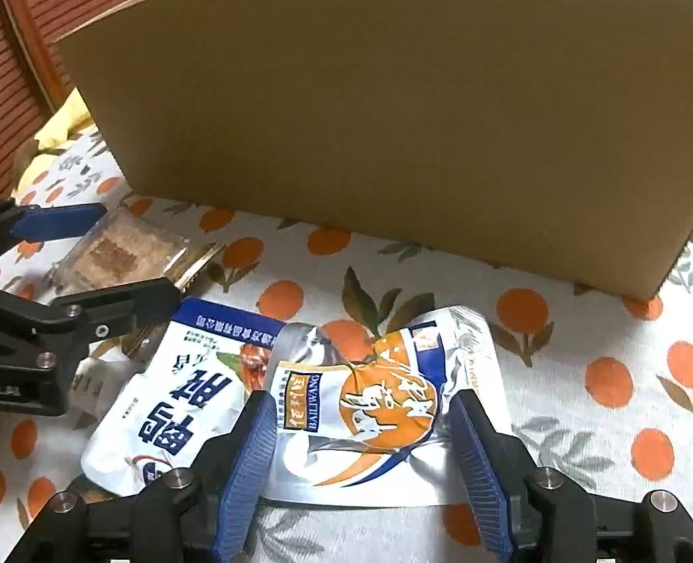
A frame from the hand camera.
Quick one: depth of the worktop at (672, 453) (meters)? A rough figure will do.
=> About 0.10 meters
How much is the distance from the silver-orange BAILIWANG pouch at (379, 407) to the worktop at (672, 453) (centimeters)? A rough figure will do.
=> About 11 centimeters
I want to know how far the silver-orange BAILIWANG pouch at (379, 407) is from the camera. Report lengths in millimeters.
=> About 124 millimeters
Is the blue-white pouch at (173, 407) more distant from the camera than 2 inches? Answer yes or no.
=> Yes
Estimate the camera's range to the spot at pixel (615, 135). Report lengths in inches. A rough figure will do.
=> About 4 inches
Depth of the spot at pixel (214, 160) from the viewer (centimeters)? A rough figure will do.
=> About 19 centimeters
